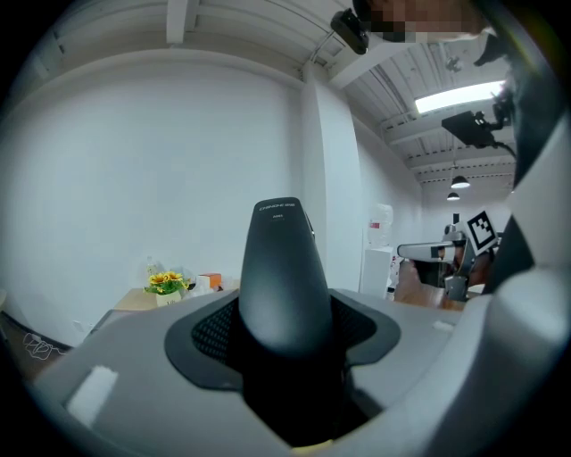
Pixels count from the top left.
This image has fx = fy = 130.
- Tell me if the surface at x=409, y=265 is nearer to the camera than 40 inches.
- no
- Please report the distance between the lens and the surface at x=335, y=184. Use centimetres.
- approx. 96.1 centimetres
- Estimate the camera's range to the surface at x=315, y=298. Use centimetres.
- approx. 8.4 centimetres
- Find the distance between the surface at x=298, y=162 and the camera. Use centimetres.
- approx. 107.6 centimetres
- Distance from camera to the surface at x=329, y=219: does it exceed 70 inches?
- no
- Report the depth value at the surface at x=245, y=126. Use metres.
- approx. 0.840 metres
